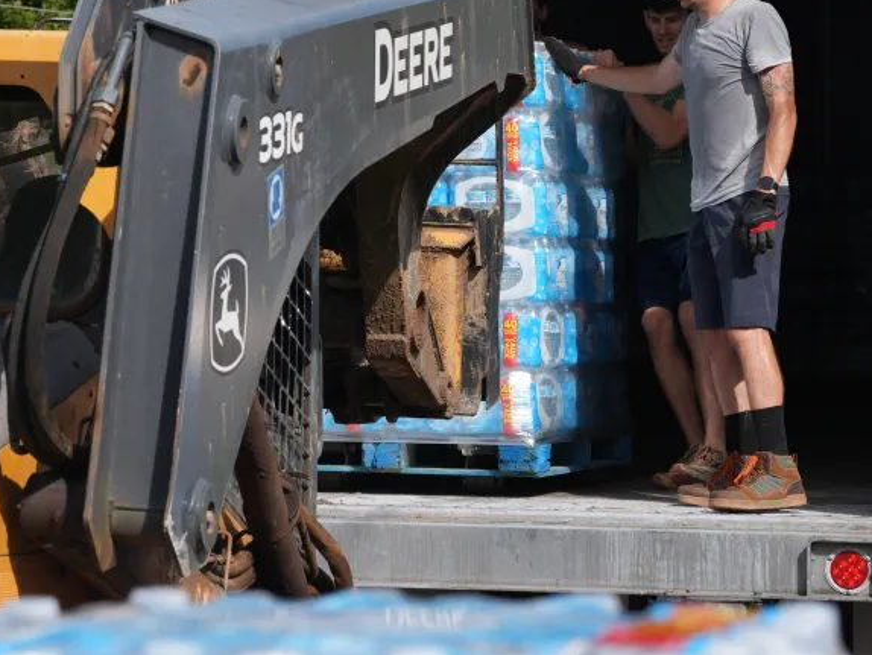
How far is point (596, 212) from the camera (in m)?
8.18
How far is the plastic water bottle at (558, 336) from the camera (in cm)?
775.8
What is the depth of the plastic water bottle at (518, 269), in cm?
759.0
